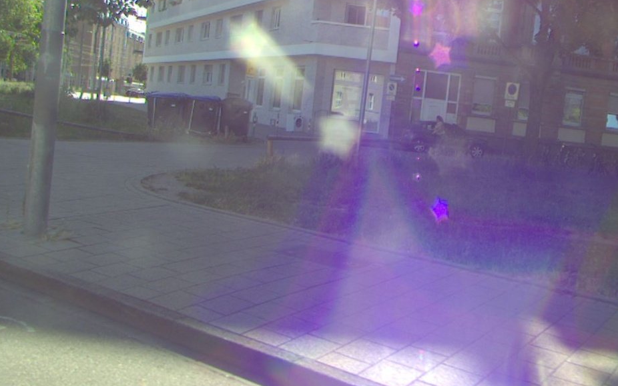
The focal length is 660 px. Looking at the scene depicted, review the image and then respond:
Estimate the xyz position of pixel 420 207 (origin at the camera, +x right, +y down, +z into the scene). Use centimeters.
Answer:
(175, 21, 1015)

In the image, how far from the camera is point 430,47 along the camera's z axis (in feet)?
104

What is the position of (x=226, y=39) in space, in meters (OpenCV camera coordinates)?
(-5.40, -9.90, 44.94)

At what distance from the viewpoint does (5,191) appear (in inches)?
352

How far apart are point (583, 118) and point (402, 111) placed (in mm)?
9454

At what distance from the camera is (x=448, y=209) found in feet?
33.7

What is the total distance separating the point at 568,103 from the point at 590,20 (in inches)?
679

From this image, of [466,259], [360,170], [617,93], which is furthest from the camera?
[617,93]

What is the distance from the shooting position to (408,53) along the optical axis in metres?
31.5

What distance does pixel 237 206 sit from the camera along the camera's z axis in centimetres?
891

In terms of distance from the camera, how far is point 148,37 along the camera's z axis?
66674 millimetres

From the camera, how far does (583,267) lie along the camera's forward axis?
675 cm

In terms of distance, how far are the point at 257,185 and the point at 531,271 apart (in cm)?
556

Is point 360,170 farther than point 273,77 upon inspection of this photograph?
No

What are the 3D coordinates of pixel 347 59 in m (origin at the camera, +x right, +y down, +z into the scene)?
(1.91, -6.27, 31.87)

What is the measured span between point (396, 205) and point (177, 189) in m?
3.24

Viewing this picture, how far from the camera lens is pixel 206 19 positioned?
160 feet

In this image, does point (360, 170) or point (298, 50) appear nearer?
point (360, 170)

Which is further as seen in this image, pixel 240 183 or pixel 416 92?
pixel 416 92

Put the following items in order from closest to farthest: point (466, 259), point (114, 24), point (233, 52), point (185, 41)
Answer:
1. point (466, 259)
2. point (114, 24)
3. point (233, 52)
4. point (185, 41)

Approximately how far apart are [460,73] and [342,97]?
809 centimetres

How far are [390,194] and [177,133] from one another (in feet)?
32.6

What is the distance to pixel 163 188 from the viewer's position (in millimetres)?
10197
